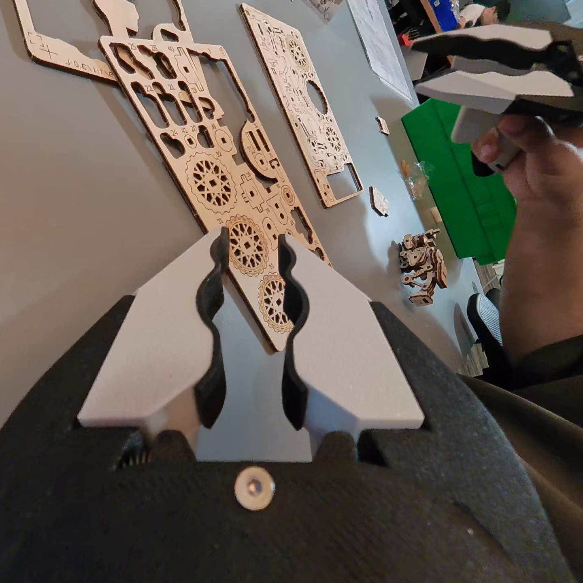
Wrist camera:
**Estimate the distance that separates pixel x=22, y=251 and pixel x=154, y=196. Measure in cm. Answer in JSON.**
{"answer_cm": 5.7}

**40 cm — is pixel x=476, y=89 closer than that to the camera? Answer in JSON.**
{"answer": true}

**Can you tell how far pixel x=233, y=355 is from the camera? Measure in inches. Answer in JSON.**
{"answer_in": 6.0}

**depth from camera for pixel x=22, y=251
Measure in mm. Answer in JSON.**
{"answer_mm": 92}

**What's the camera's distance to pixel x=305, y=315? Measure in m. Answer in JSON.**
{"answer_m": 0.095}

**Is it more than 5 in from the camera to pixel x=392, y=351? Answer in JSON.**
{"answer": false}

